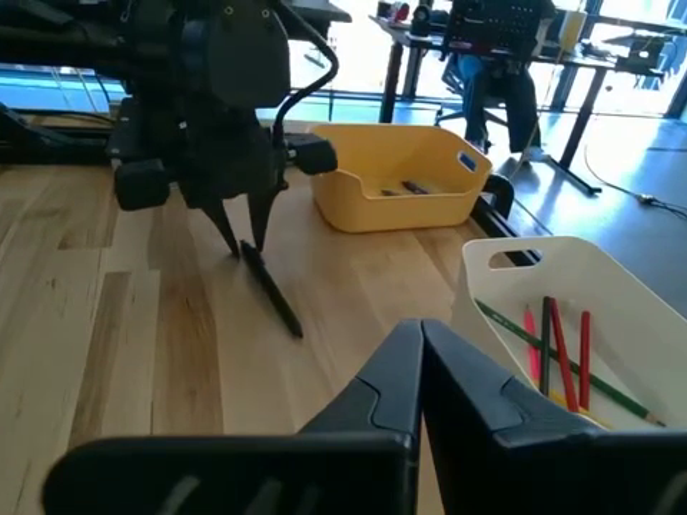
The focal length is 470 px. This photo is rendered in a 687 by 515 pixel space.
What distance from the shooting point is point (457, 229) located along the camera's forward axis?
1.794ft

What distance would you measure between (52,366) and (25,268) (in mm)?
124

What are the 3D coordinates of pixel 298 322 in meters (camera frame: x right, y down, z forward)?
(-0.036, 0.053, 0.384)

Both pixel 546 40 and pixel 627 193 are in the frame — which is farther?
pixel 627 193

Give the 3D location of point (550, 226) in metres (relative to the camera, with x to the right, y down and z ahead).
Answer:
(1.095, -0.163, 2.370)

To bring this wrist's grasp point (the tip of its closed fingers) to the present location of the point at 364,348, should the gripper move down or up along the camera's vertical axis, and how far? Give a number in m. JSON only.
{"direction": "down", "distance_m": 0.054}

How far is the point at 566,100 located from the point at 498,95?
1319 mm

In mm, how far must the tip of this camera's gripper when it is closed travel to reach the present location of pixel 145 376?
277

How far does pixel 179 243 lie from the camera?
0.462 metres

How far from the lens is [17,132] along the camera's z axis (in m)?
0.537

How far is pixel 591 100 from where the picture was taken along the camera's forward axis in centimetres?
280.5

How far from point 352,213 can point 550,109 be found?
12.857ft

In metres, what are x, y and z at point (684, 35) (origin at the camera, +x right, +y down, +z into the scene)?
(3.225, -2.109, 4.095)

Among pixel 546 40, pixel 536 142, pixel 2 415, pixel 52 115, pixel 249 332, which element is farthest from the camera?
pixel 536 142

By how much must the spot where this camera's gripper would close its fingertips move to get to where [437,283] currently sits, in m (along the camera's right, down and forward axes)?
(0.074, 0.007, 0.346)

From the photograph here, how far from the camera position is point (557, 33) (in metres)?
2.418

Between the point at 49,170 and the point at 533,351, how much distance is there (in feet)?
1.790

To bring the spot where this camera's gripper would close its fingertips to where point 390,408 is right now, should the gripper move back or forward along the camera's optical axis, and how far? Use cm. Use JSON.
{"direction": "back", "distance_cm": 4.4}

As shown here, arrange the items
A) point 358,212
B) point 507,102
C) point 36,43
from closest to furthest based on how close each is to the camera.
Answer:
1. point 358,212
2. point 36,43
3. point 507,102

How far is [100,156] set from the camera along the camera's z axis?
569 mm

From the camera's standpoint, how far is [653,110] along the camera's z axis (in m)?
4.477

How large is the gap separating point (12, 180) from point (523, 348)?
545mm

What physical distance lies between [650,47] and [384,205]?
2.732 metres

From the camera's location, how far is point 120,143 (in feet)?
1.878

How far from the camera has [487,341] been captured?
1.087 feet

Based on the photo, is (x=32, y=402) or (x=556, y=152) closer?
(x=32, y=402)
